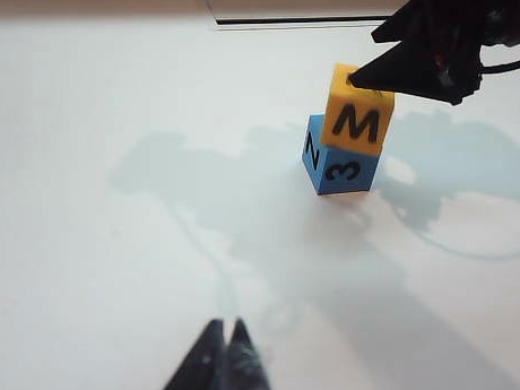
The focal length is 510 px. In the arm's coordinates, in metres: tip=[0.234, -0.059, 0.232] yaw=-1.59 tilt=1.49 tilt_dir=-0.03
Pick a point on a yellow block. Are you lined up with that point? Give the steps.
Yellow block: at (356, 121)
Where the gripper would land if lowered vertically: below the image
Error right in the image: about 0.080 m
Error up in the image: about 0.283 m
Image right, in the arm's axes = (cos(yaw), sin(yaw)) = (cos(-1.59), sin(-1.59)) = (-0.019, -1.000)
Image up, in the arm's axes = (-sin(yaw), cos(yaw)) = (1.000, -0.019)
Move = error right * image right + error up * image up = 0.080 * (-0.019, -1.000) + 0.283 * (1.000, -0.019) = (0.281, -0.085) m
Goal = tip + move = (0.234, -0.059) + (0.281, -0.085) = (0.515, -0.144) m
Distance to move = sqrt(0.281^2 + (-0.085)^2) = 0.294 m
Lined up (within 0.02 m)? 0.294 >= 0.02, so no
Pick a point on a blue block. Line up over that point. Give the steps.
Blue block: at (337, 170)
Where the gripper would land if lowered vertically: below the image
Error right in the image: about 0.073 m
Error up in the image: about 0.285 m
Image right, in the arm's axes = (cos(yaw), sin(yaw)) = (cos(-1.59), sin(-1.59)) = (-0.019, -1.000)
Image up, in the arm's axes = (-sin(yaw), cos(yaw)) = (1.000, -0.019)
Move = error right * image right + error up * image up = 0.073 * (-0.019, -1.000) + 0.285 * (1.000, -0.019) = (0.284, -0.078) m
Goal = tip + move = (0.234, -0.059) + (0.284, -0.078) = (0.518, -0.137) m
Distance to move = sqrt(0.284^2 + (-0.078)^2) = 0.295 m
Lined up to begin with (within 0.02 m)? 0.295 >= 0.02, so no
